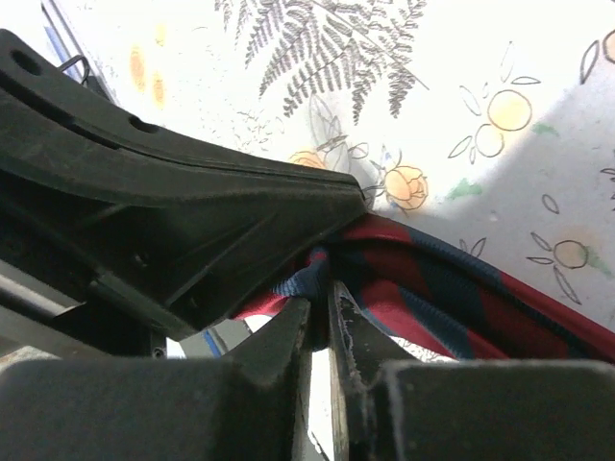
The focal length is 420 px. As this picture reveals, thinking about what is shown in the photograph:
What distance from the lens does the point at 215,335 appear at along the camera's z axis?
0.312 m

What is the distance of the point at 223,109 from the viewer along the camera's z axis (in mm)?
236

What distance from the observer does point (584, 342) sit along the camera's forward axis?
0.106 meters

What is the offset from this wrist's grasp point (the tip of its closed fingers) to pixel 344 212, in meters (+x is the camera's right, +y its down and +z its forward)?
(0.008, -0.027, 0.006)

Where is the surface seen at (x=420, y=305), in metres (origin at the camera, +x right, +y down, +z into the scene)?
(0.037, 0.025, 0.135)

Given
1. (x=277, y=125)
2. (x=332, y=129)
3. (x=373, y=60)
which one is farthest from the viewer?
(x=277, y=125)

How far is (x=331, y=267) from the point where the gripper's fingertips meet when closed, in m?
0.013

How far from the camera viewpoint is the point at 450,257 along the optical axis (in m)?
0.131

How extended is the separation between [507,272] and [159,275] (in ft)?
0.366

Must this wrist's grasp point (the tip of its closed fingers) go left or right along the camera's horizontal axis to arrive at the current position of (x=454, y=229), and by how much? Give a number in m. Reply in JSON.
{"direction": "right", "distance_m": 0.043}

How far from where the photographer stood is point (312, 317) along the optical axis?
12.3 cm

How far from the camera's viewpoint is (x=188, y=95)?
26.7 centimetres

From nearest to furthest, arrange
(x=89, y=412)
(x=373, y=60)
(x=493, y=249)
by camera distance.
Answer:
(x=89, y=412) < (x=493, y=249) < (x=373, y=60)

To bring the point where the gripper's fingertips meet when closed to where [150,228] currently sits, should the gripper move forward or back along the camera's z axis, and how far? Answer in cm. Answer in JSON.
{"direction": "back", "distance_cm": 1.9}

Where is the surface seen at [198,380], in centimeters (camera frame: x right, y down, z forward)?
(-0.9, 1.3, 3.6)

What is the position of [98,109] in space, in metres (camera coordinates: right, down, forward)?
(-0.060, -0.035, 0.122)

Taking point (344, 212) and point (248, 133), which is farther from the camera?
point (248, 133)

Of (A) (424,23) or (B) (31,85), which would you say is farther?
(A) (424,23)

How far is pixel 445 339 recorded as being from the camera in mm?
129

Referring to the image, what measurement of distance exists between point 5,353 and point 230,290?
7.1 centimetres

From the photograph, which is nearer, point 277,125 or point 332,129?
point 332,129

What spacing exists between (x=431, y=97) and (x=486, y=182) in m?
0.033

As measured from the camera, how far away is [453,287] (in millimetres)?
130

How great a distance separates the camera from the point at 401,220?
152 mm

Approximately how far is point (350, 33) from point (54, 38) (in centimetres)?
50.8

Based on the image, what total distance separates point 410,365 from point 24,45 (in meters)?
0.130

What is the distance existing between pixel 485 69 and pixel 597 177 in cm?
4.3
